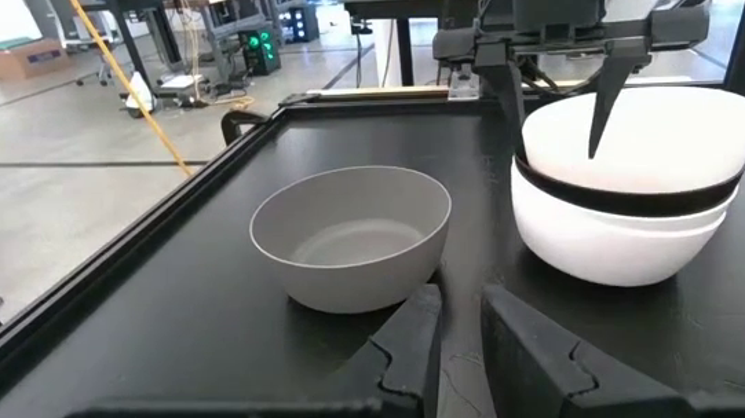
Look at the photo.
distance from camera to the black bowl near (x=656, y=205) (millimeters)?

280 mm.

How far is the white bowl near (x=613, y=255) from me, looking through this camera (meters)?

0.309 m.

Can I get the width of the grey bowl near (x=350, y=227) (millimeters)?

154 mm.

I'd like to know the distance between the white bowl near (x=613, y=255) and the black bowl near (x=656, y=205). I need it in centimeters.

4.6 cm.

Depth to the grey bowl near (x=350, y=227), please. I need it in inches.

17.3 in.

